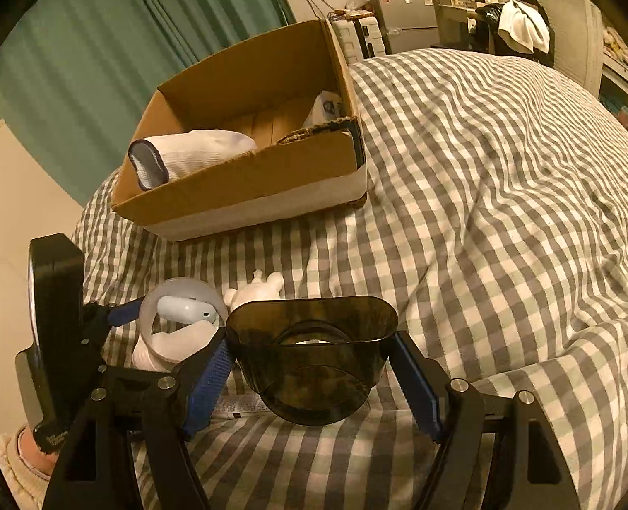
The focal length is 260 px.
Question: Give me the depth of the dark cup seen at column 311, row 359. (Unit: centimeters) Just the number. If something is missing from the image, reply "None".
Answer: 9.1

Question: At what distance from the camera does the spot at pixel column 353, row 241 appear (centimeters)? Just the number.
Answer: 20.0

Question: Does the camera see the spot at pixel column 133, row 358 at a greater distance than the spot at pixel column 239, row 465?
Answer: Yes

